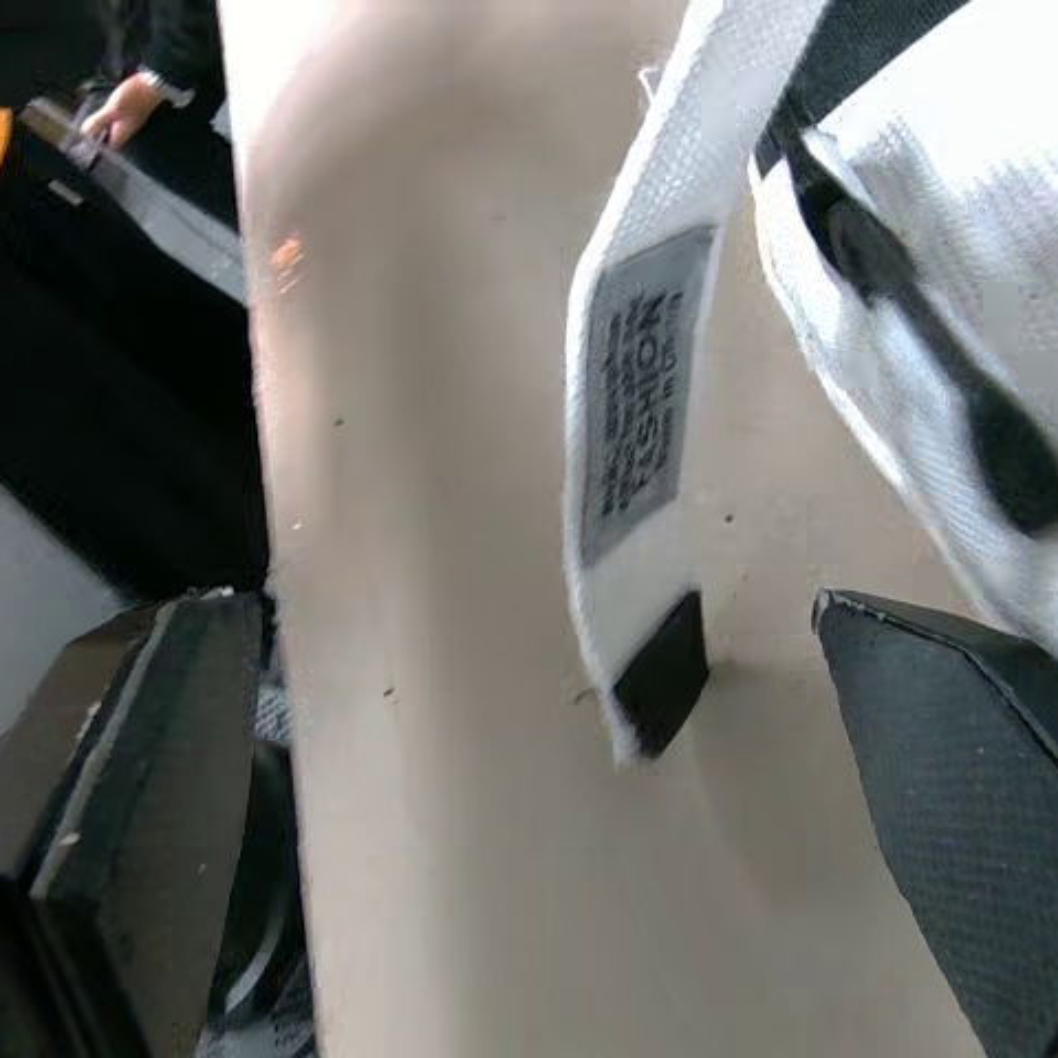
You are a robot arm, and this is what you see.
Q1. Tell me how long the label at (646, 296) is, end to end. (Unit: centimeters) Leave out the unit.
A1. 3.4

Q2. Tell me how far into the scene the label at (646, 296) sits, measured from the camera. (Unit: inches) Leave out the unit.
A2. 3.4

